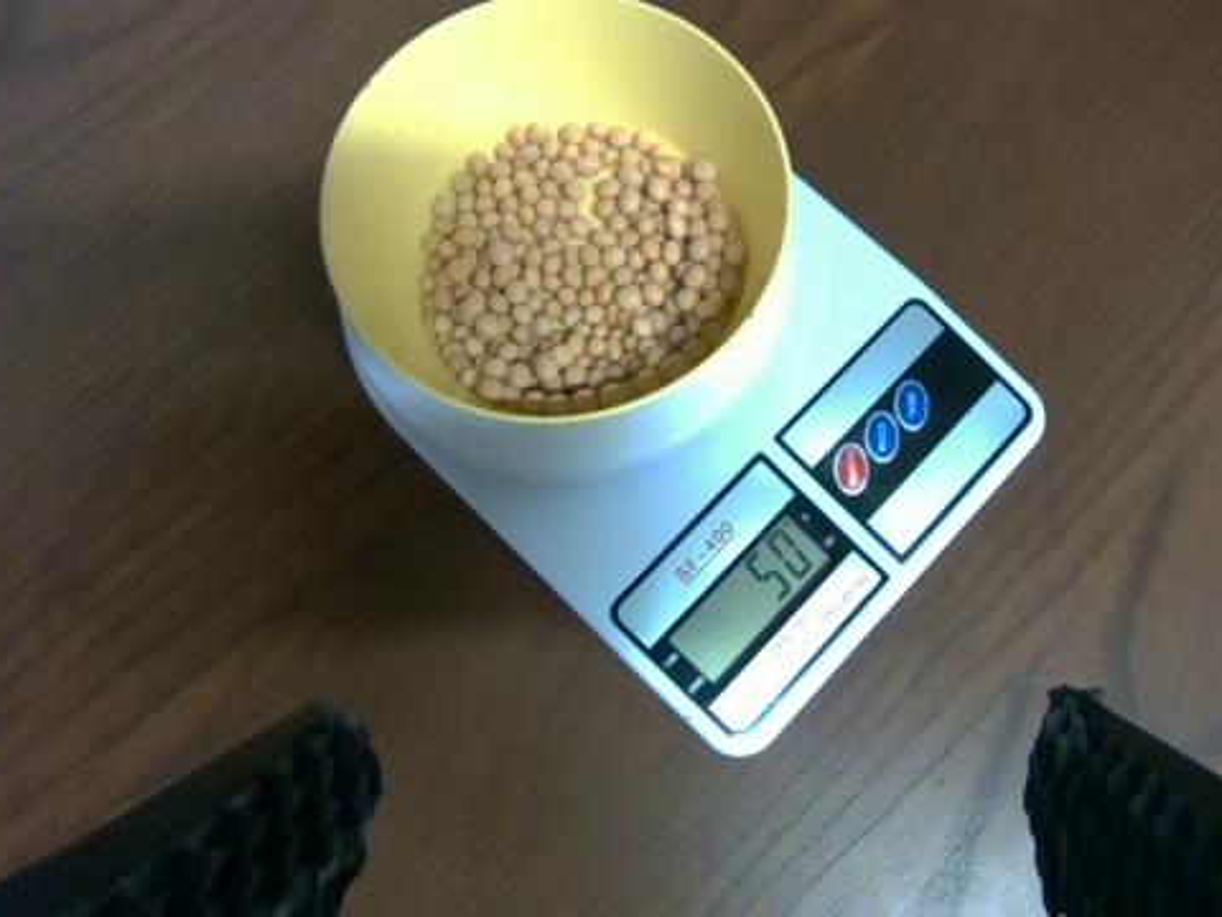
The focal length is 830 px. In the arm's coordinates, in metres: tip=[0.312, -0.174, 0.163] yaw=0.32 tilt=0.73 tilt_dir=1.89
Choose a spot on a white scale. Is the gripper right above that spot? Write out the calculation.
White scale: pixel (737, 551)
Spot straight below the gripper: (700, 715)
Offset right in the image ≈ 0.010 m
Offset up in the image ≈ 0.048 m
Image right, in the arm's axes = (cos(yaw), sin(yaw)) = (cos(0.32), sin(0.32)) = (0.949, 0.315)
Image up, in the arm's axes = (-sin(yaw), cos(yaw)) = (-0.315, 0.949)
Move = offset right · image right + offset up · image up = 0.010 · (0.949, 0.315) + 0.048 · (-0.315, 0.949) = (-0.006, 0.049) m
Target = tip + move = (0.312, -0.174) + (-0.006, 0.049) = (0.306, -0.125) m
Distance to move = √((-0.006)² + 0.049²) = 0.049 m
Lined up (within 0.02 m)? 0.049 ≥ 0.02, so no
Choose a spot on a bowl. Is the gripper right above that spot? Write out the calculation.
Bowl: pixel (556, 62)
Spot straight below the gripper: (700, 715)
Offset right in the image ≈ -0.046 m
Offset up in the image ≈ 0.183 m
Image right, in the arm's axes = (cos(yaw), sin(yaw)) = (cos(0.32), sin(0.32)) = (0.949, 0.315)
Image up, in the arm's axes = (-sin(yaw), cos(yaw)) = (-0.315, 0.949)
Move = offset right · image right + offset up · image up = -0.046 · (0.949, 0.315) + 0.183 · (-0.315, 0.949) = (-0.101, 0.159) m
Target = tip + move = (0.312, -0.174) + (-0.101, 0.159) = (0.211, -0.015) m
Distance to move = √((-0.101)² + 0.159²) = 0.188 m
Lined up (within 0.02 m)? 0.188 ≥ 0.02, so no
